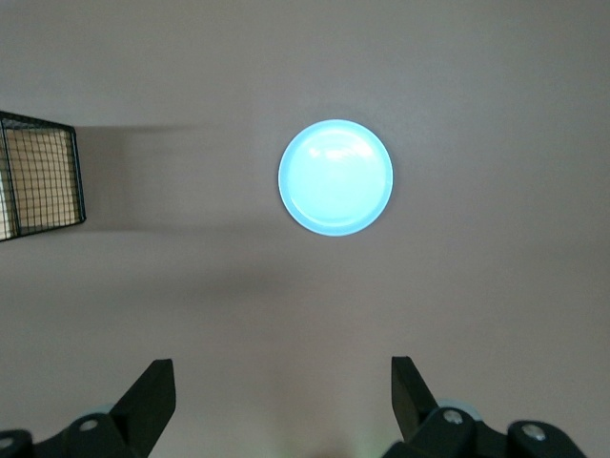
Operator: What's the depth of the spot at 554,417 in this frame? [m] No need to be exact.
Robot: 0.68
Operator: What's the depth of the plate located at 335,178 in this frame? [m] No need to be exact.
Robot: 0.61
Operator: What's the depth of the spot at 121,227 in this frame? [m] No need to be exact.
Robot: 0.62
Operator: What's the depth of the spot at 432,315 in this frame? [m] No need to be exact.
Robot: 0.65
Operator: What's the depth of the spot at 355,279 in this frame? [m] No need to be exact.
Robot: 0.64
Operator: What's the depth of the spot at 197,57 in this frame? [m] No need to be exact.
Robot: 0.58
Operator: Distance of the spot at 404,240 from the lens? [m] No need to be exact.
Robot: 0.63
